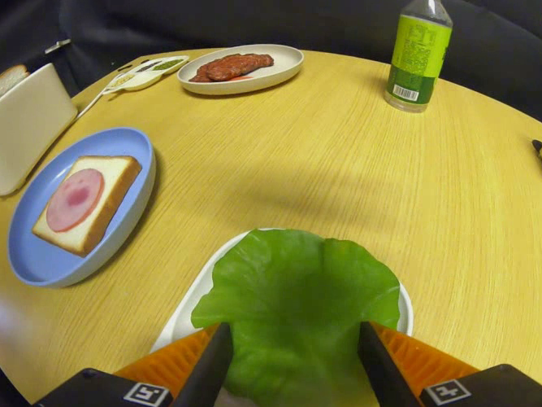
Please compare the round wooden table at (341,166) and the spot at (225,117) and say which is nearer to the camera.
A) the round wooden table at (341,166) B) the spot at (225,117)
A) the round wooden table at (341,166)

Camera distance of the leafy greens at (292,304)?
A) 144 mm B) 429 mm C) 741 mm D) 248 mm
A) 144 mm

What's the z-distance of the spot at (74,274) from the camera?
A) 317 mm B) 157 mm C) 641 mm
B) 157 mm

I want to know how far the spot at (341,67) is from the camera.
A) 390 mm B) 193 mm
A) 390 mm

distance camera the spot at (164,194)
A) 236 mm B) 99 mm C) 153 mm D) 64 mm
A) 236 mm

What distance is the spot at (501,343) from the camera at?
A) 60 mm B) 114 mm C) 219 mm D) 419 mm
B) 114 mm

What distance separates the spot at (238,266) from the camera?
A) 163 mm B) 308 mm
A) 163 mm

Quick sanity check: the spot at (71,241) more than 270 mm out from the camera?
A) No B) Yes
A) No

